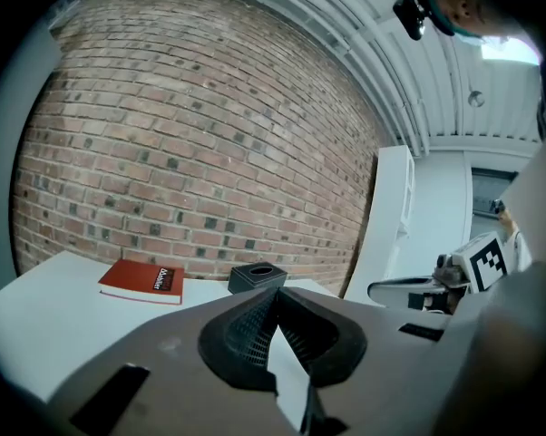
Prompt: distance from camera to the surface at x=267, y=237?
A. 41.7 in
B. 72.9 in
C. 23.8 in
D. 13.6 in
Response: C

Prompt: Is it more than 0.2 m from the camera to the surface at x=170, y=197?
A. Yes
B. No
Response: A

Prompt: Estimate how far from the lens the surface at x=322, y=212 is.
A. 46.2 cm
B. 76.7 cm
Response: B

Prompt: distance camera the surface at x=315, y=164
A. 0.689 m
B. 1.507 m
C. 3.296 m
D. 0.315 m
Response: A

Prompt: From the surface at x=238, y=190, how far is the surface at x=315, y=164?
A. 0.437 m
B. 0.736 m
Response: A

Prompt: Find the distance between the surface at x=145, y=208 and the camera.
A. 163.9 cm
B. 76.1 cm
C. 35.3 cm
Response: C

